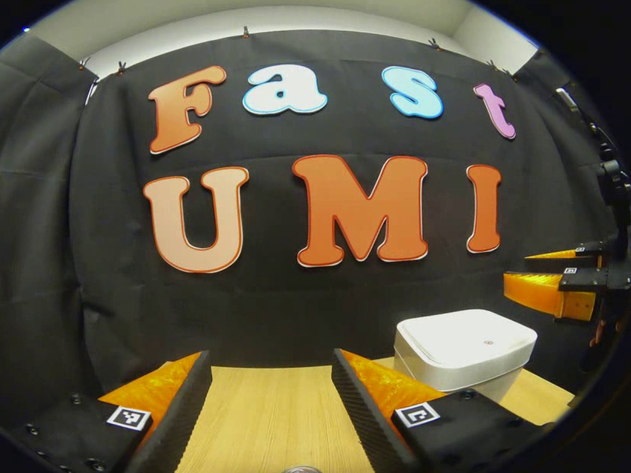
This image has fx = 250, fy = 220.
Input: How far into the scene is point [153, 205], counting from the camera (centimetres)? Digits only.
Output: 59.6
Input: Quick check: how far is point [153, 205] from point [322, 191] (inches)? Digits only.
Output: 19.3
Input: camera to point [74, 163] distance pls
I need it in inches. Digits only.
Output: 20.0
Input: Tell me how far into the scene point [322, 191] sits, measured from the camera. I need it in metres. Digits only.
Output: 0.671
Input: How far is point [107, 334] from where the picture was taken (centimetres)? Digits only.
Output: 51.6
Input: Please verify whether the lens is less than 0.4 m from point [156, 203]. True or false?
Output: False.
